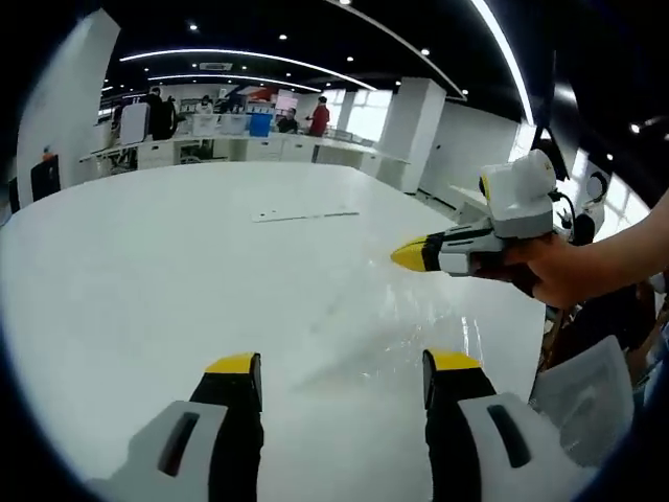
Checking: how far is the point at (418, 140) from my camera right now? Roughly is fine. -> 3.8 meters
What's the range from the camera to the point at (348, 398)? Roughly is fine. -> 0.2 meters
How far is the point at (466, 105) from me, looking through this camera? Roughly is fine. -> 3.6 meters
